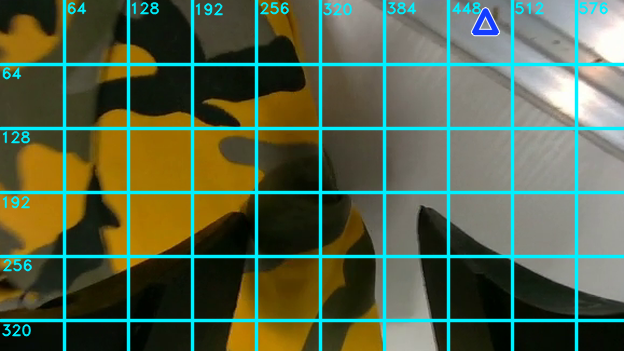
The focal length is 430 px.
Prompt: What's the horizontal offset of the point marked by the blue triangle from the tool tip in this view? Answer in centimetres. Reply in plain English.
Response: The off-center distance of the point marked by the blue triangle from the gripper centerline is 5.5cm right.

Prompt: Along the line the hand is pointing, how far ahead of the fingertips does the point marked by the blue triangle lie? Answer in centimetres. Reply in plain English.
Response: Measured along the approach axis, the fingertips are short of the point marked by the blue triangle by 5.6cm.

